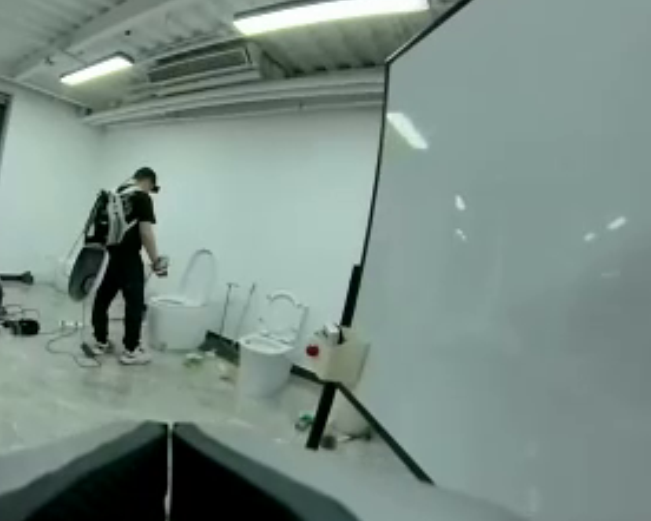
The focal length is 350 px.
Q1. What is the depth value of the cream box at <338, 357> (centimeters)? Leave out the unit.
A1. 86.3

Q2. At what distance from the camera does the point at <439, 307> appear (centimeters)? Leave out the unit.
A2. 70.0

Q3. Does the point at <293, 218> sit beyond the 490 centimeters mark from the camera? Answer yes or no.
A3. no

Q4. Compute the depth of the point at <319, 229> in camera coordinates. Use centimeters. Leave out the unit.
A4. 341.5

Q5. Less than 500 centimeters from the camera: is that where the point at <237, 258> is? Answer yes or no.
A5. yes

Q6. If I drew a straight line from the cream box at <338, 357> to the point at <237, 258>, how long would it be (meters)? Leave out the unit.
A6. 2.961

